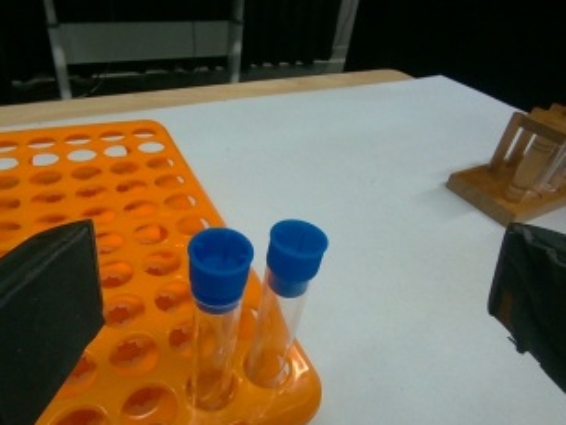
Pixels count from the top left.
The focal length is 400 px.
(1) Going from the blue cap @ (221,252) to the wooden stand @ (550,168), what are the camera-frame left/right, up/down and forward/back distances? (in cm)
Solution: right: 24.8 / up: 5.2 / forward: 22.1
(2) Which direction, right or left, gets the orange rack @ (101,172) over to the blue-capped tube @ (298,240)?
Solution: right
(3) Thinking about the blue cap @ (221,252), would the orange rack @ (101,172) need to go farther away from the camera or closer to the camera to end up in the same spot?
Solution: closer
(4) In the robot's view, is the blue cap @ (221,252) narrower than 3.3 centimetres?
Solution: yep
(5) Benchmarked against the wooden stand @ (550,168), is the blue-capped tube @ (298,240) farther or closer from the viewer's standpoint?
Solution: closer
(6) In the image, going from the wooden stand @ (550,168) to the blue-capped tube @ (298,240), is the direction up or down?
Solution: down
